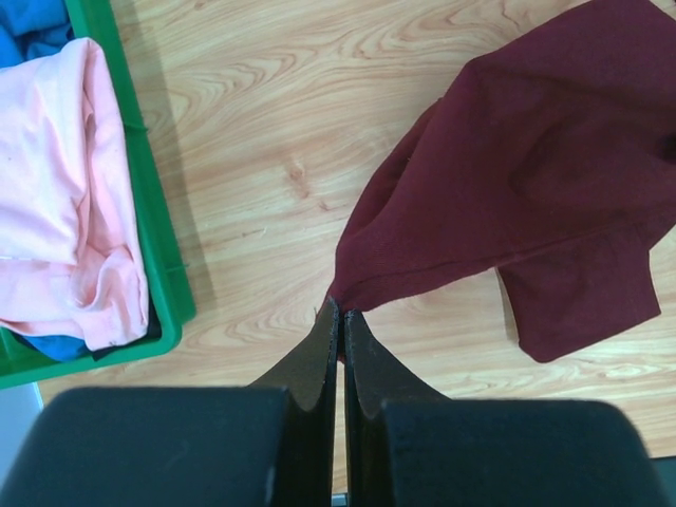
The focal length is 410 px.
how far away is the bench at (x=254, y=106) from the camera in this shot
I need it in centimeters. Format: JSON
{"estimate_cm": 35.1}

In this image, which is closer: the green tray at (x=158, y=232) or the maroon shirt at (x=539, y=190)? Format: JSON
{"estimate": "maroon shirt"}

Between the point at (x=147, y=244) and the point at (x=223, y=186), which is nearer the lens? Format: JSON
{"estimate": "point at (x=147, y=244)"}

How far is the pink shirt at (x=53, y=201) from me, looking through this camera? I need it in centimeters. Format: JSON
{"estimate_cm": 29.5}

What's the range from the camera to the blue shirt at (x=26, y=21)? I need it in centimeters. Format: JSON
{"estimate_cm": 33.1}

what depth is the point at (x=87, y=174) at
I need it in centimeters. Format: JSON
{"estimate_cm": 30.2}

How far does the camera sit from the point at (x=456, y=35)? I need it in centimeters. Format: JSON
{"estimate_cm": 31.7}

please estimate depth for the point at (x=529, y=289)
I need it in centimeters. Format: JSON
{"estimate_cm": 31.5}

